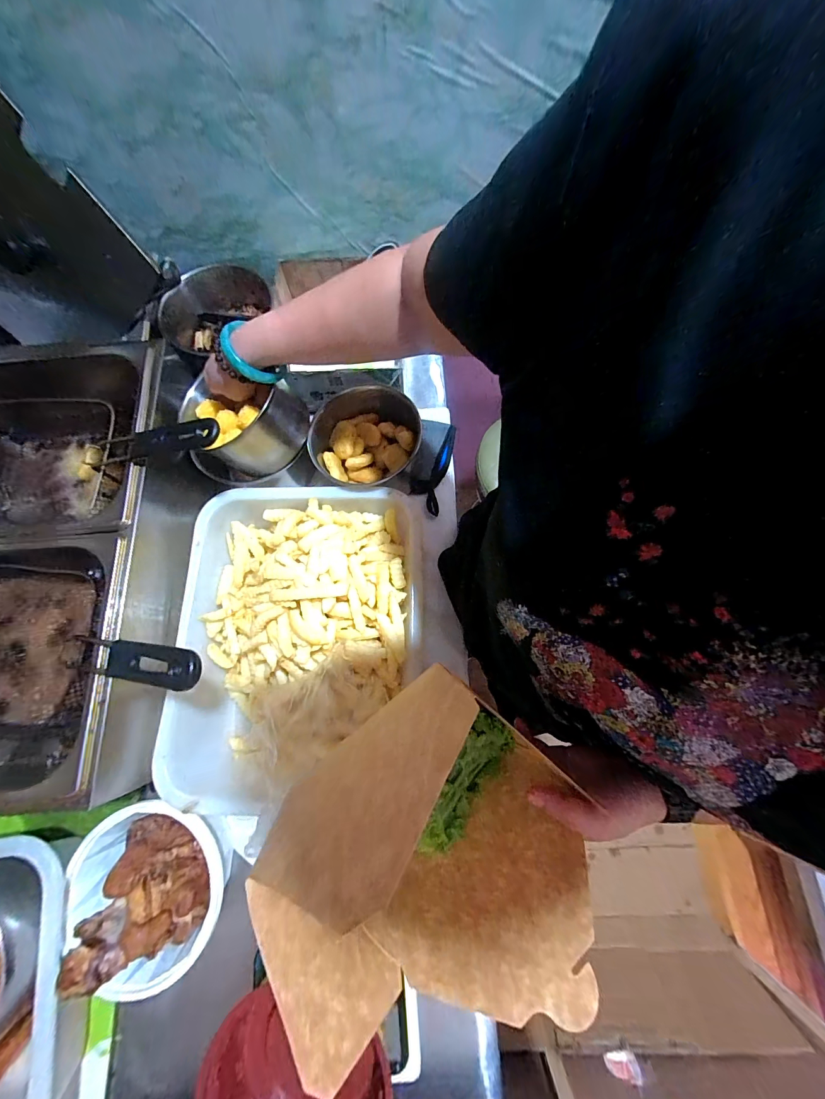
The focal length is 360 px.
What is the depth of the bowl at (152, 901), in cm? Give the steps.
Endpoints: (139, 803), (139, 1001)
Real span ~ 21.9 cm
Span in the image = 1001 - 803 = 198 px
Distance = focal length * real span / span in the image = 360 * 21.9 / 198 = 39.8 cm
